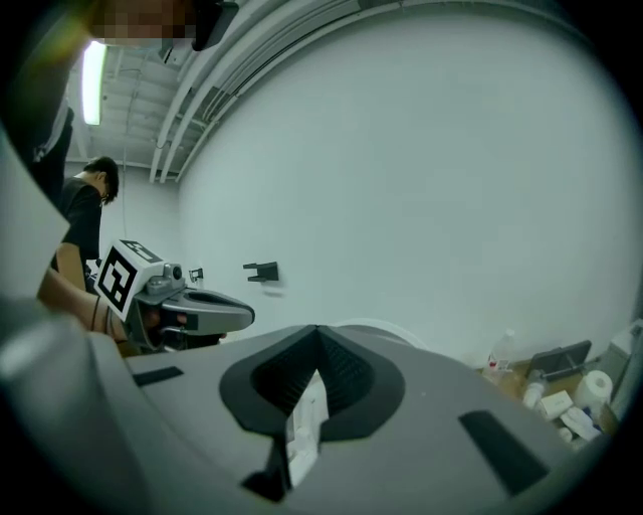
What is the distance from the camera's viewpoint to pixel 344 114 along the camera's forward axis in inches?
20.04

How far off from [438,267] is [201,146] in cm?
243.3

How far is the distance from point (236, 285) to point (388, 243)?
3.237 feet

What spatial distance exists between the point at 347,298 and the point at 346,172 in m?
0.482

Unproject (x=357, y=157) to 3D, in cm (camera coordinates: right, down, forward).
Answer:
(13.9, -35.5, 50.6)

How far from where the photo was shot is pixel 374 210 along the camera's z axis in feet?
1.621

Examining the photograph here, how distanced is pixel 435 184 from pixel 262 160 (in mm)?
853

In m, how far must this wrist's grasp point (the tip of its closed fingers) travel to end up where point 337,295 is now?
0.501

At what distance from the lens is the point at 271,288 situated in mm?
782

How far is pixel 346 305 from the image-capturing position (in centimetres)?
57.0

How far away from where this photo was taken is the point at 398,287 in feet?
1.538

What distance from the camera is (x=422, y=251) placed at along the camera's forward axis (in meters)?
0.424

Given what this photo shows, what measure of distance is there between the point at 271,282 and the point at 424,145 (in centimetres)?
88.6

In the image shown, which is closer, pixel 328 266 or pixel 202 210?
pixel 328 266

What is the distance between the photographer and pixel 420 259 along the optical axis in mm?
428

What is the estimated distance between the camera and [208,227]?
1184 millimetres

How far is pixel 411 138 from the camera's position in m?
0.401

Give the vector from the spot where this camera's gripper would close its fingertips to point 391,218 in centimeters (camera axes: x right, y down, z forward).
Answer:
(24.2, -16.4, 36.1)

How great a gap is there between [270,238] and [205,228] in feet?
3.142

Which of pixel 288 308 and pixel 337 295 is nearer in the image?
pixel 337 295

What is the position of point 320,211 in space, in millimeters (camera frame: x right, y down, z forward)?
(4, -164, 600)

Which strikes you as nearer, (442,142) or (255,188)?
(442,142)

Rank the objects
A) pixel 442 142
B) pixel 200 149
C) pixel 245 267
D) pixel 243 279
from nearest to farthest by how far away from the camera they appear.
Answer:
pixel 442 142 < pixel 245 267 < pixel 243 279 < pixel 200 149

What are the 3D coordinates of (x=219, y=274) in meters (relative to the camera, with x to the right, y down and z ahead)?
(-0.828, 0.180, 1.112)

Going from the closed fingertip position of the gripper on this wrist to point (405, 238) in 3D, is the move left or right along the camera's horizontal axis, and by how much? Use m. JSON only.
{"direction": "right", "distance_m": 0.282}

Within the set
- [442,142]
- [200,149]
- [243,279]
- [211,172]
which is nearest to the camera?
[442,142]

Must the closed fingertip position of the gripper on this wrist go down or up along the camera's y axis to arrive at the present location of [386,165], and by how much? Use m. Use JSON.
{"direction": "up", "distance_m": 0.352}
